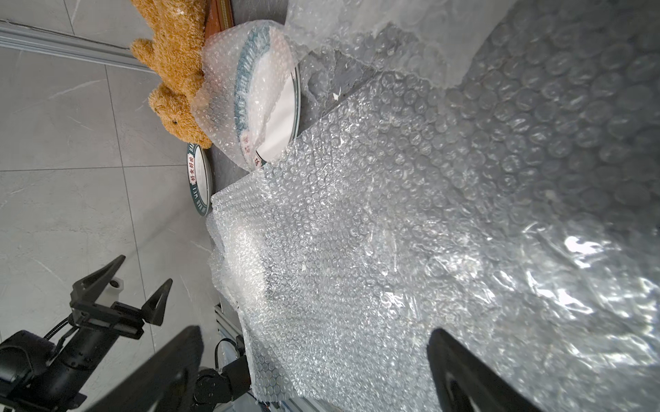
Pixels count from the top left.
required lateral move for the large flat bubble wrap sheet at 393,214:
Right.
gripper approach distance the large flat bubble wrap sheet at 393,214:
11.1 centimetres.
